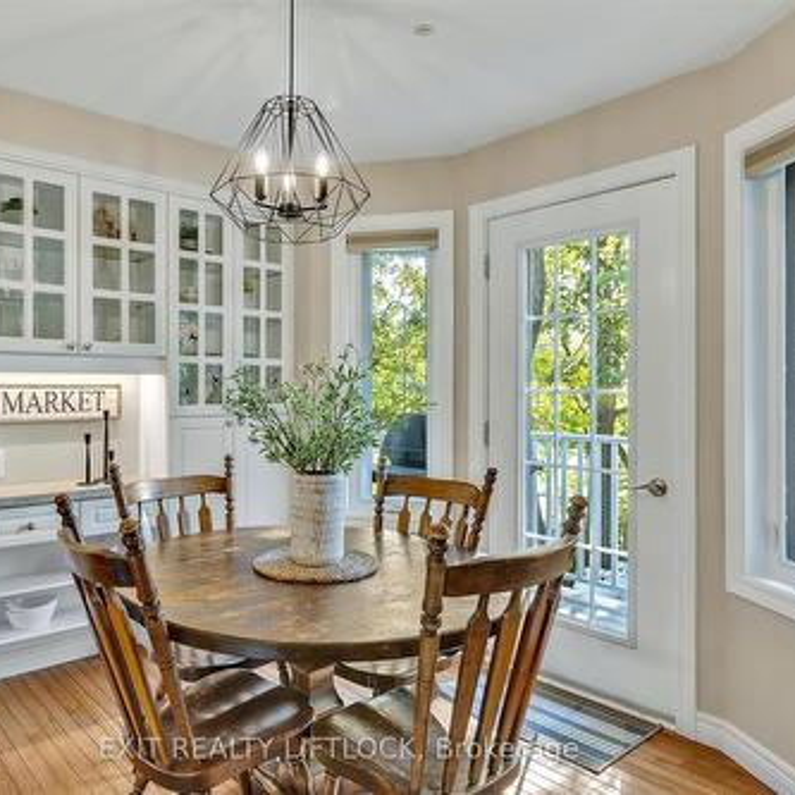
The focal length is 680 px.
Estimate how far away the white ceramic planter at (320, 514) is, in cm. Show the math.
Edges: (318, 474), (316, 566)
Actual size: about 26.6 cm
Size in pixels = sqrt((318 - 316)^2 + (566 - 474)^2) = 92 px
Depth = focal length * actual size / size in pixels = 680 * 26.6 / 92 = 196.6 cm
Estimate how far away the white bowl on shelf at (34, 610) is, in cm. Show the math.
Edges: (4, 613), (56, 613)
Actual size: about 22.6 cm
Size in pixels = 56 - 4 = 52 px
Depth = focal length * actual size / size in pixels = 680 * 22.6 / 52 = 295.5 cm
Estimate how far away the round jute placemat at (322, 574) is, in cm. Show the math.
Edges: (252, 565), (377, 568)
Actual size: about 35.7 cm
Size in pixels = sqrt((377 - 252)^2 + (568 - 565)^2) = 125 px
Depth = focal length * actual size / size in pixels = 680 * 35.7 / 125 = 194.2 cm
